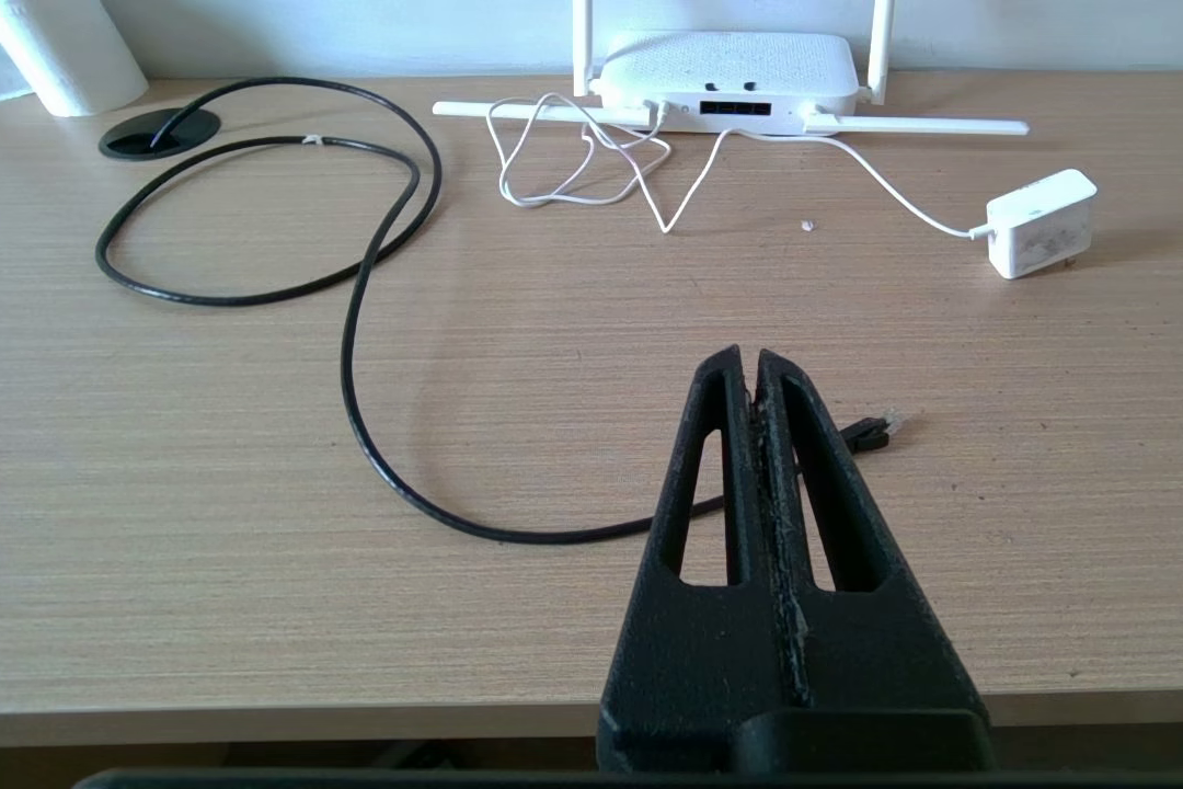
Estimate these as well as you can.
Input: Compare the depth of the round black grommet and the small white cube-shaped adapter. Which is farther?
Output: The round black grommet.
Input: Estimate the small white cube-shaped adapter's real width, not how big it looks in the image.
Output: 6.4 cm.
